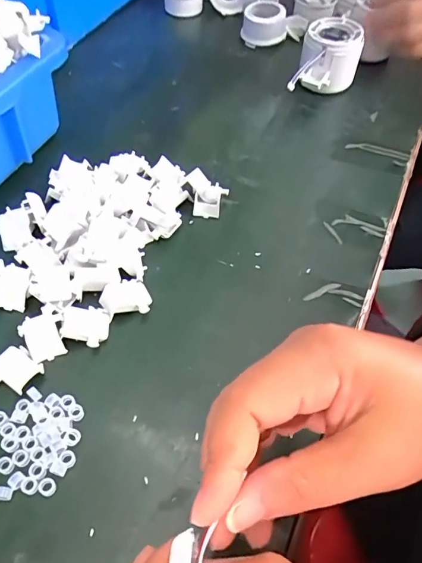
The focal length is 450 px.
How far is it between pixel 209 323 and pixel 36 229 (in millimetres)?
149

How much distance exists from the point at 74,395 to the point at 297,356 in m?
0.160

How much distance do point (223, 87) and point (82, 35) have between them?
0.609 feet

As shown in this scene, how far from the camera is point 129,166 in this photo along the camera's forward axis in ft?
1.285

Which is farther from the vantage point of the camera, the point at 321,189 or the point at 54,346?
the point at 321,189

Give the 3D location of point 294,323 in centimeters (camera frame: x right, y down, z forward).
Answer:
(5.8, 3.0, 31.2)

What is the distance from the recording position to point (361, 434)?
166 mm

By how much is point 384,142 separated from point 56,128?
0.309 m

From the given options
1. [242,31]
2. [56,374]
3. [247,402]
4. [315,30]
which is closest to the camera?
[247,402]

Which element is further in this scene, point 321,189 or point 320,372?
point 321,189

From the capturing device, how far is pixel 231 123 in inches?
17.90

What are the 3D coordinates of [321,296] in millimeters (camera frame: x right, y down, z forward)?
(81, 12, 330)

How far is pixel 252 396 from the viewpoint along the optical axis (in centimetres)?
16.0

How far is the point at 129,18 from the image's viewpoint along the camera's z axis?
0.576 metres

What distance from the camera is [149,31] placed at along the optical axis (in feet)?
1.851

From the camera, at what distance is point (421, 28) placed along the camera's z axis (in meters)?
0.470

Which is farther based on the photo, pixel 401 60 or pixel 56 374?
pixel 401 60

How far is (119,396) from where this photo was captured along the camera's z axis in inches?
10.78

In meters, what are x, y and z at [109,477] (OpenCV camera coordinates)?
(-0.058, 0.112, 0.246)

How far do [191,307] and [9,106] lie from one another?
0.200 meters

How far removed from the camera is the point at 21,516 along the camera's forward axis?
0.229 metres

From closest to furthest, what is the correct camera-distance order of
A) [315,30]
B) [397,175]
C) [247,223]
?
[247,223], [397,175], [315,30]

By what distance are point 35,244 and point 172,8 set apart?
1.324 feet
